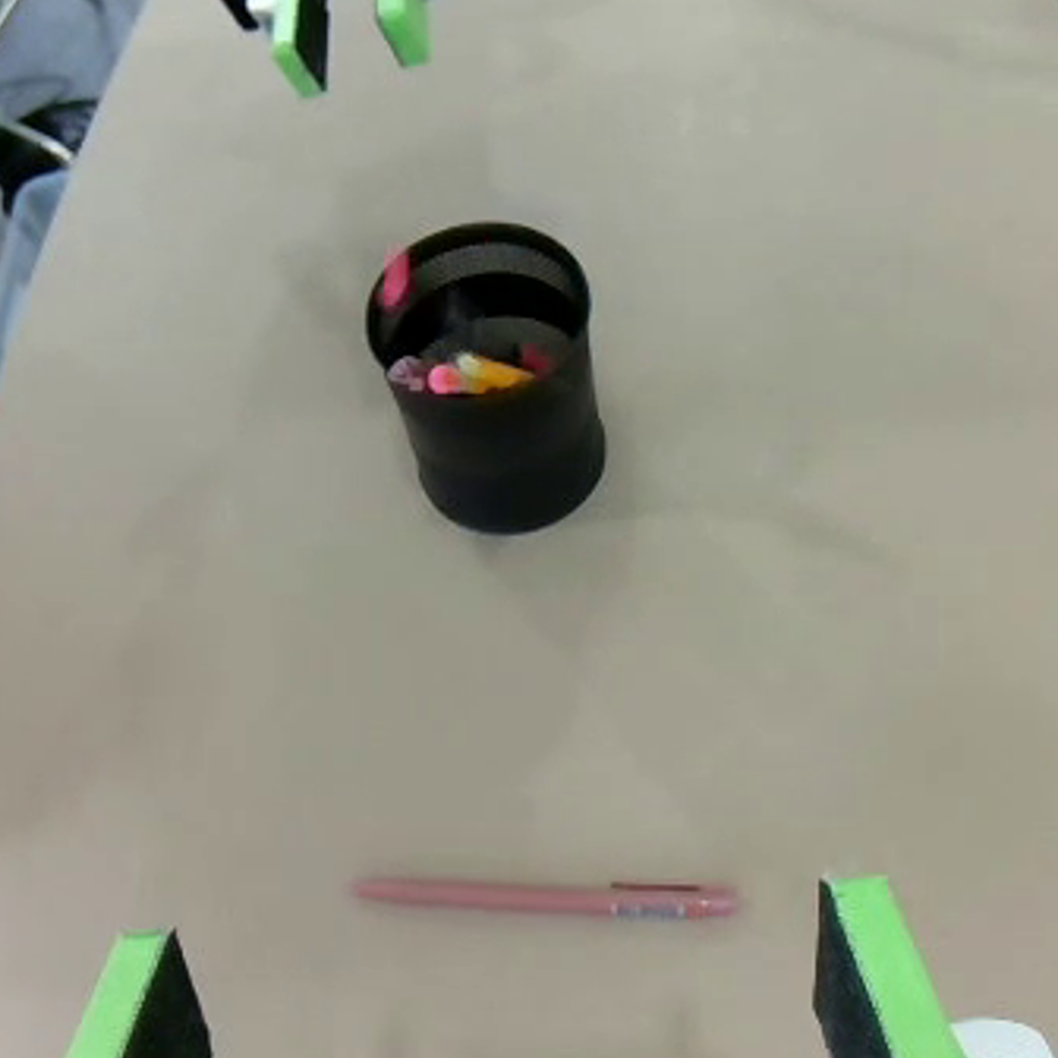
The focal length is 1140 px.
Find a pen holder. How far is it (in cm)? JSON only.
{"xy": [508, 461], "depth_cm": 42.8}
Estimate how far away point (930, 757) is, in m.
0.413
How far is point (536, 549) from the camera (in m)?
0.474
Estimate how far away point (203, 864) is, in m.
0.439
